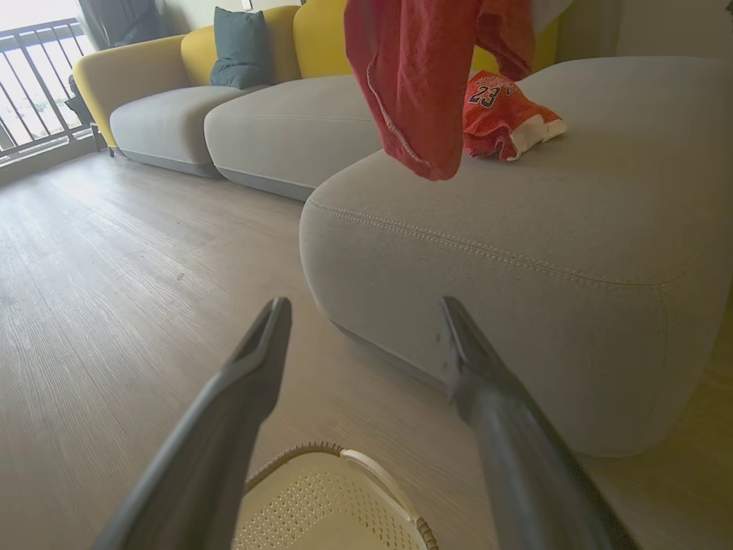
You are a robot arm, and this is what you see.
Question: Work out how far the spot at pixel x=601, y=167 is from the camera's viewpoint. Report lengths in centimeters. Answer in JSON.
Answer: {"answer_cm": 44.7}

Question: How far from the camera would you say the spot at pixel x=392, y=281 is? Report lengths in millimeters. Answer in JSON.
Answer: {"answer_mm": 513}

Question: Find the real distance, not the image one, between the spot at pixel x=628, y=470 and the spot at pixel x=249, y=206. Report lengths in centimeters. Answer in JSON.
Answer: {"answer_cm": 139.8}

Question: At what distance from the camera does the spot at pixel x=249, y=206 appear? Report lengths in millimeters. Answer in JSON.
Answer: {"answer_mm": 1490}

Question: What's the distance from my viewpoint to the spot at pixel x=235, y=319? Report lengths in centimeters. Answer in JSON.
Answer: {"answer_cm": 93.0}

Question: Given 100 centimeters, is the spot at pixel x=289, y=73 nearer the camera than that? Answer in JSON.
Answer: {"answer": false}

